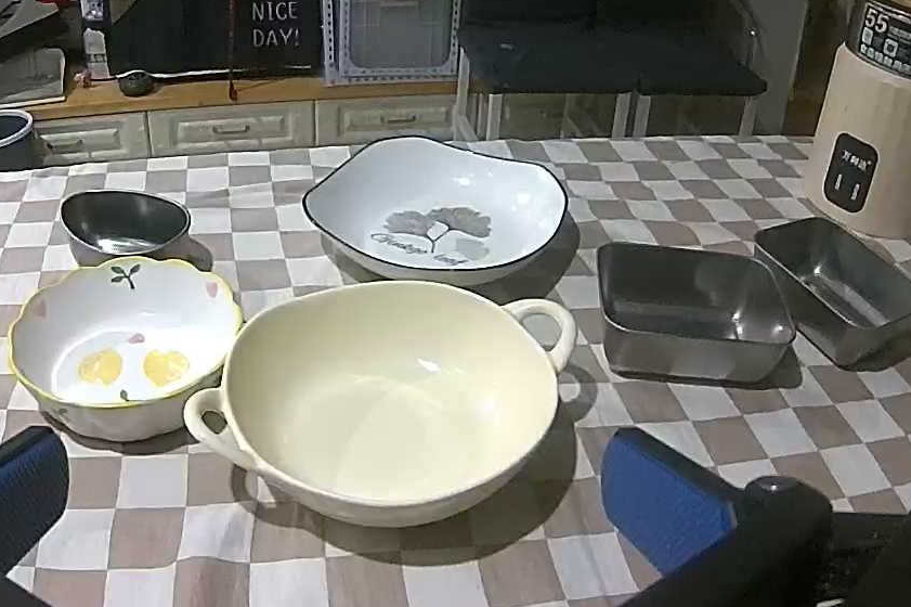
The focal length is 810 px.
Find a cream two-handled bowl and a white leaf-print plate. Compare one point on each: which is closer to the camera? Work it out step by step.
Cream two-handled bowl: at (392, 398), depth ~ 49.3 cm
White leaf-print plate: at (433, 207), depth ~ 68.9 cm
Depths: 49.3 < 68.9
Closer to the camera: cream two-handled bowl
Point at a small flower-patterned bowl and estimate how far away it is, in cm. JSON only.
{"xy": [119, 354], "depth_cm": 51.6}
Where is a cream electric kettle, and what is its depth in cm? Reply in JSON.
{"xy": [906, 116], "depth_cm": 57.9}
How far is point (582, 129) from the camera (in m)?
2.228
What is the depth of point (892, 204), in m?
0.619
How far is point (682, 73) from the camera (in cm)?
195.8
